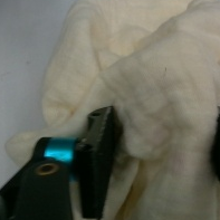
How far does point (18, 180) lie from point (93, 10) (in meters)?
0.09

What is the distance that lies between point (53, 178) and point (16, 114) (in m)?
0.10

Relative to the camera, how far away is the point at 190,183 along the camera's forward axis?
7.3cm

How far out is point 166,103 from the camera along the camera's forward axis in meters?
0.08

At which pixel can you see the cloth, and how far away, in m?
(162, 95), 0.082 m

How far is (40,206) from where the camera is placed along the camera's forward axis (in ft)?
0.17

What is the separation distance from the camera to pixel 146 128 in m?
0.08

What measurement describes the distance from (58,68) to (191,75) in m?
0.06

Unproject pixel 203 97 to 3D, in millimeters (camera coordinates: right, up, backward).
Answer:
(31, 4, -78)

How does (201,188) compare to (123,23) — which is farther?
(123,23)

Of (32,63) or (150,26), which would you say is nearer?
(150,26)

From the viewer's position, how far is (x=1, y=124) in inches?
5.95

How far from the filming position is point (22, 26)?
190 millimetres

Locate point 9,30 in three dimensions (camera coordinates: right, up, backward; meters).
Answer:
(-0.074, 0.059, -0.190)

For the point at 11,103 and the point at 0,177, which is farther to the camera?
the point at 11,103

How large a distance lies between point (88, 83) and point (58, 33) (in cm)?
9.2

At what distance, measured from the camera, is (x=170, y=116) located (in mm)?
81

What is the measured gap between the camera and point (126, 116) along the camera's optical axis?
0.289ft
